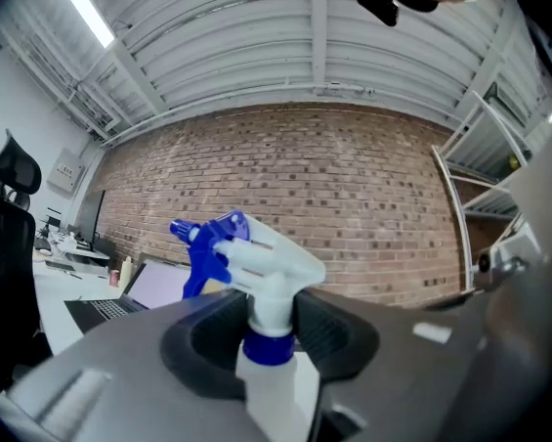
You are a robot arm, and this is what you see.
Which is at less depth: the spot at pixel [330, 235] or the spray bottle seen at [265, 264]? The spray bottle seen at [265, 264]
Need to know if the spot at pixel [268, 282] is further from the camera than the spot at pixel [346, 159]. No
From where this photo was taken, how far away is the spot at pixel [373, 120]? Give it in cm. 101.7 cm
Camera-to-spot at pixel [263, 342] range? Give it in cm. 8.0 cm
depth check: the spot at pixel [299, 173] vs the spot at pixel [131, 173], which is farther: The spot at pixel [131, 173]
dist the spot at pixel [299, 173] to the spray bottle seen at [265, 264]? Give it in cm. 88.7 cm
